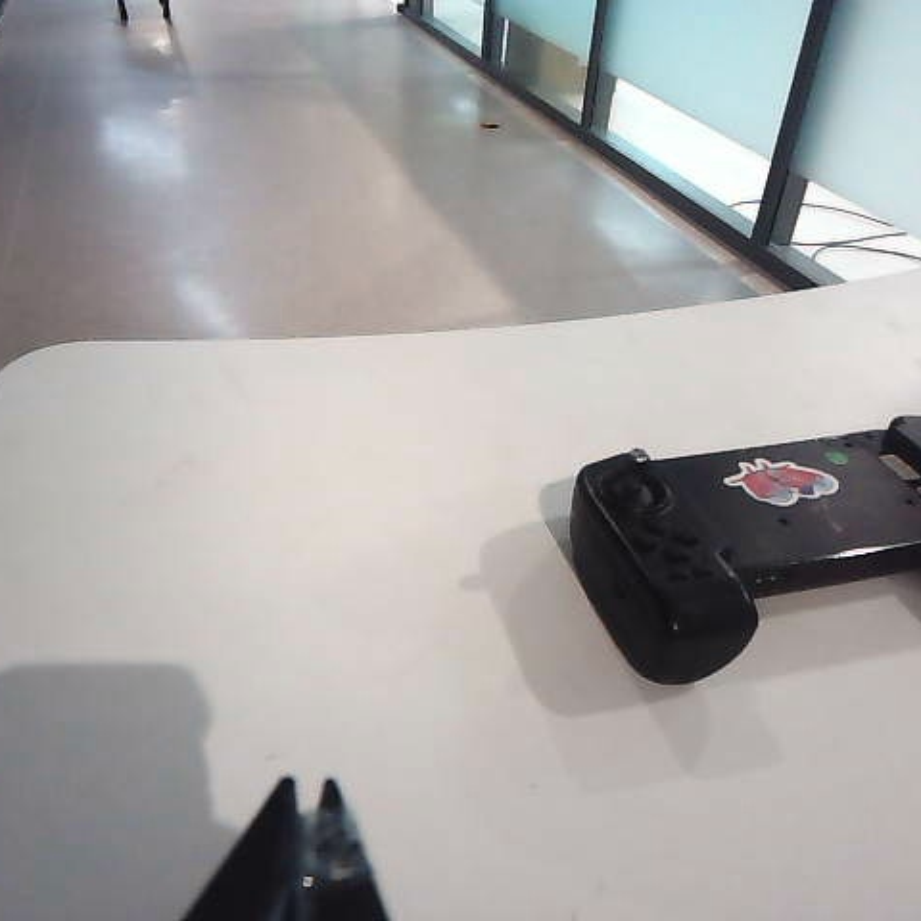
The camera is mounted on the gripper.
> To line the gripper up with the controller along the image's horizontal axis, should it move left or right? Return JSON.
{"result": "right"}
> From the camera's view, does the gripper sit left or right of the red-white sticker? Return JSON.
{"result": "left"}
